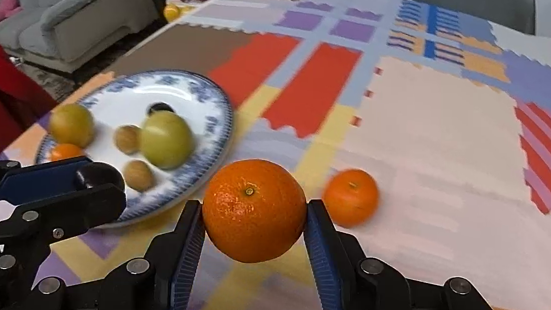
(1) Would a small pan to the left move the yellow fruit seen at [70, 125] closer to the edge of the picture?
Solution: no
(2) If the image's left-right axis were kept as is, which side of the green apple seen at [167, 138] would the yellow fruit seen at [70, 125] be on: right or left?
Solution: left
(3) Once the photo is flipped left to right, which side of the frame holds the blue-and-white plate seen at [123, 102], left or right?
Solution: right
